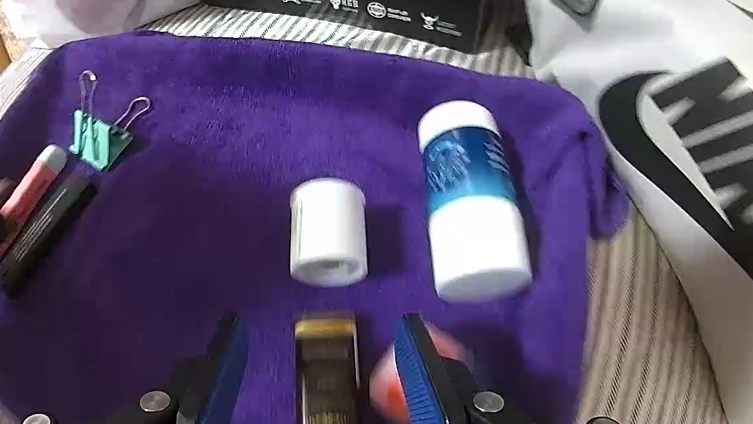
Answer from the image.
Query: If a detector's box for the blue-and-white bottle at (x=472, y=200) landed squarely on the small white bottle at (x=327, y=233), is the box displaced to the left or right of where it belongs?
Result: left
Query: With pixel columns counted from the left edge, is the centre column minus the towel at (x=214, y=114)'s column negative or positive?
Result: positive
Query: If this image were projected onto a thin screen and watched from behind the screen, would the brown-and-gold tube appear to the left or right of the blue-and-white bottle at (x=472, y=200)?
Result: right
Query: A puck slides from the towel at (x=214, y=114) horizontally toward the right border of the image. Will it go over the image's central vertical line?
Result: yes
